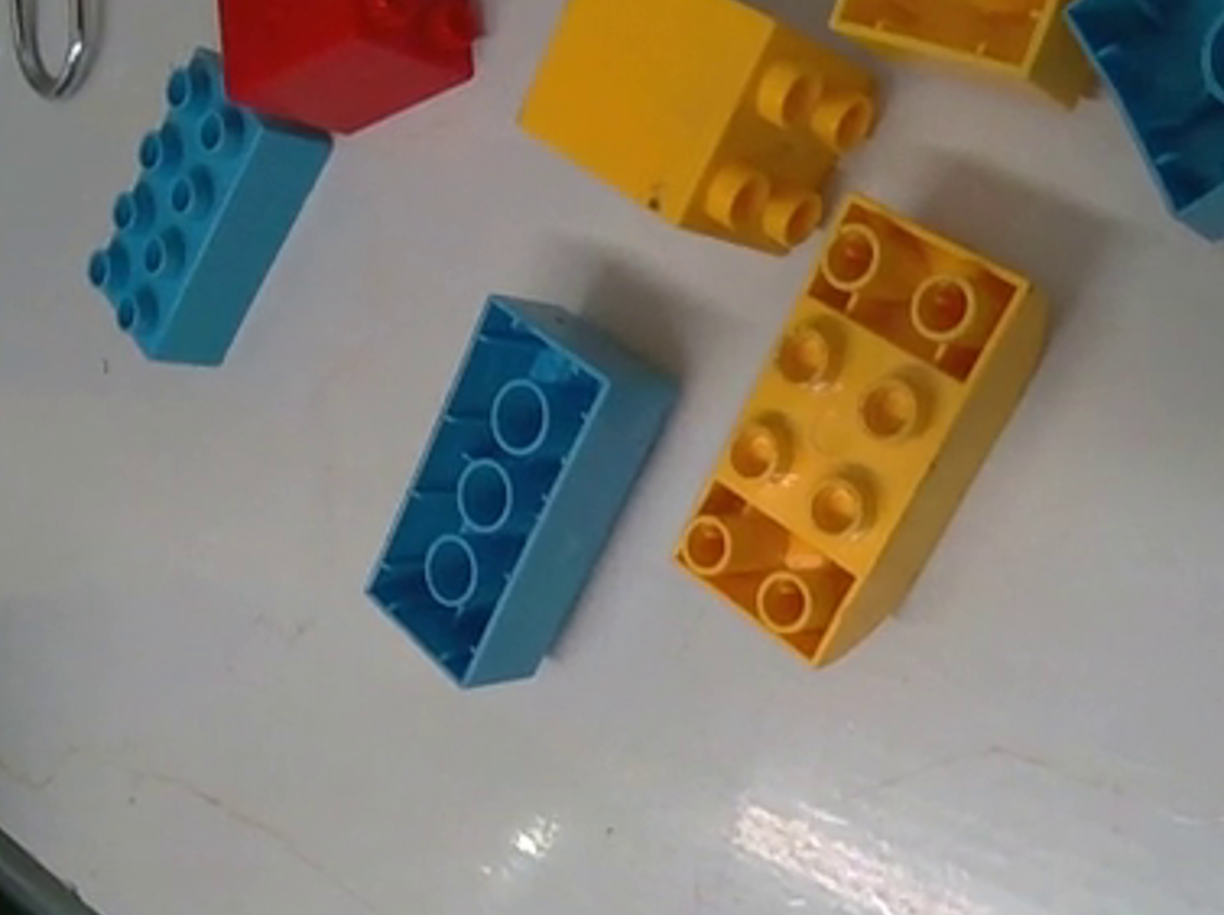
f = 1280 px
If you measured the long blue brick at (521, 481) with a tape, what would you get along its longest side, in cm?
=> 6.7 centimetres.
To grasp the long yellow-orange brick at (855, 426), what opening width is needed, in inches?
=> 1.4 inches.
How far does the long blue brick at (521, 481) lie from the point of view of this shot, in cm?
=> 22.3 centimetres.
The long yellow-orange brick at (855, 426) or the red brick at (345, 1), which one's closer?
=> The long yellow-orange brick.
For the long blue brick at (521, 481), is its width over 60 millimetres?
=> Nope.
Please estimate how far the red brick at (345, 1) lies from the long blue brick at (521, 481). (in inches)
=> 3.7 inches.
